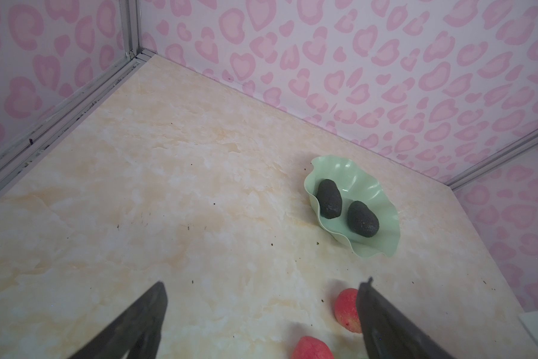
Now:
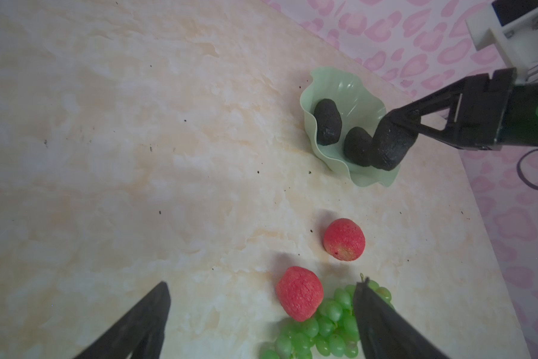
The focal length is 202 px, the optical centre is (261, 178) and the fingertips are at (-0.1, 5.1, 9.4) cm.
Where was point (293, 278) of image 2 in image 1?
[306, 348]
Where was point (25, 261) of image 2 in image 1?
[94, 322]
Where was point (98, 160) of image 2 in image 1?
[151, 238]
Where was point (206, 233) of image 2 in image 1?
[228, 302]
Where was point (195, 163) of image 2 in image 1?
[220, 238]
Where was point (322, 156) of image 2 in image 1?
[326, 229]
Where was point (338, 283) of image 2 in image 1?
[353, 358]
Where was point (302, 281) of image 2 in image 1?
[314, 351]
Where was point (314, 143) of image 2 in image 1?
[318, 219]
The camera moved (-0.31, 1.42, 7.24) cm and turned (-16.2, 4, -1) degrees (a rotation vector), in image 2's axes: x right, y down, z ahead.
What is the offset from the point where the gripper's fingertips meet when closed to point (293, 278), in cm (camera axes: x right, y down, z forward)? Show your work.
Match in image 1: (306, 348)
Lens distortion: small, but non-square pixels can throw off triangulation
Depth ≈ 23.1 cm
Right of the camera ≈ 3.8 cm
Down from the camera ≈ 10.7 cm
Offset = (right, down, depth) − fingertips = (3.8, 10.7, 23.1) − (-0.1, 5.1, 9.4) = (3.9, 5.6, 13.7) cm
Between the fingers? no
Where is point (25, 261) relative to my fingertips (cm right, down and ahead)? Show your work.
Match in image 1: (94, 322)
Lens distortion: small
With the camera's turn undone = (94, 322) rotated by (16.2, -4, 1) degrees = (93, 251)
Shift in x = 93 − 25 = 68 px
Pixels from centre = 93 − 261 = -168 px
Depth = (focal length × move right − pixels from centre × move ahead) / shift = (202 × (-0.31) − (-168) × 7.24) / 68 = (-62.62 − (-1216.32)) / 68 = 1153.7 / 68 = 17.0 cm
Right of the camera ≈ -19.9 cm
Down from the camera ≈ 6.6 cm
Offset = (right, down, depth) − fingertips = (-19.9, 6.6, 17.0) − (-0.1, 5.1, 9.4) = (-19.8, 1.5, 7.6) cm
Between the fingers? no
